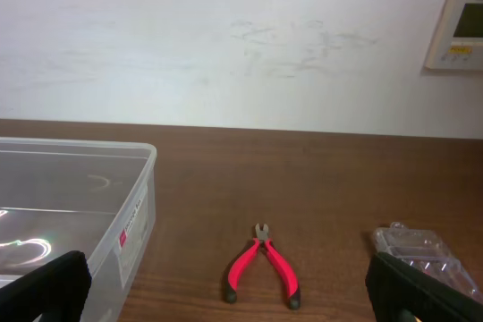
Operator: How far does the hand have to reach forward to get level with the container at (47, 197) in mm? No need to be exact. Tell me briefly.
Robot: 239 mm forward.
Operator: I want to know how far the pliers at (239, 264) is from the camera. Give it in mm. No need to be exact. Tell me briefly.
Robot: That's 299 mm.
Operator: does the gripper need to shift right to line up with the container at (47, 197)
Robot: no
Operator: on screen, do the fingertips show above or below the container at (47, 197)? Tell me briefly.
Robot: In the image, the fingertips are below the container at (47, 197).
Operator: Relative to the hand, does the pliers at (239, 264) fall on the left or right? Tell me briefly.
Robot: right
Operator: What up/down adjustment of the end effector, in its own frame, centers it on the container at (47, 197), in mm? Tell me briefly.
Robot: It's 123 mm down in the gripper's frame.
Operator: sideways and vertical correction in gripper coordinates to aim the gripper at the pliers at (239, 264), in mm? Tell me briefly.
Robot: The gripper should go 11 mm right and 151 mm down.
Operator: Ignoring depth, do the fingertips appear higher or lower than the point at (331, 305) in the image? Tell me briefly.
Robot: In the image, the fingertips appear higher than the point at (331, 305).
